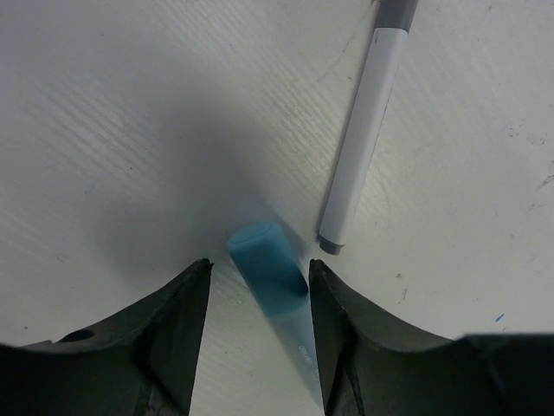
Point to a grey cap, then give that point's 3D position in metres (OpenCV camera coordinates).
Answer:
(396, 14), at (0.042, -0.072, 0.123)

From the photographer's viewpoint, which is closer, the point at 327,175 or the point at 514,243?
the point at 327,175

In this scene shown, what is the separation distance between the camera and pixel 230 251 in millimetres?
139

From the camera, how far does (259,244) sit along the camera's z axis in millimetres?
136

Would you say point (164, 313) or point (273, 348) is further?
point (273, 348)

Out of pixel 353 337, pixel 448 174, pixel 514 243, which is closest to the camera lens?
pixel 353 337

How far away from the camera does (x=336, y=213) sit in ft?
0.476

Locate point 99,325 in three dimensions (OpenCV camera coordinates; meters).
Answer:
(-0.044, 0.027, 0.080)

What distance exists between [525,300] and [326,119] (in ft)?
0.533

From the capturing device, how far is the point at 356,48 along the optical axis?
0.426 feet

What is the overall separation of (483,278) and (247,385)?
0.141 metres

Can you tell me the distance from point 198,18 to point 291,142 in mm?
56

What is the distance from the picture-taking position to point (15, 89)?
0.381 ft

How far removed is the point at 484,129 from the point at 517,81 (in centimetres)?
2.3

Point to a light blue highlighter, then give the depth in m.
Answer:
(270, 269), 0.139 m

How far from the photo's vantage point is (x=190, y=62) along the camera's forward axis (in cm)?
12.2

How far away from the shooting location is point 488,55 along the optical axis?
0.139 meters

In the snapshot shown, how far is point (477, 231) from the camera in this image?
17.0cm

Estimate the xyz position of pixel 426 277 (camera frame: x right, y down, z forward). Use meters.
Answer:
(0.075, 0.035, 0.175)
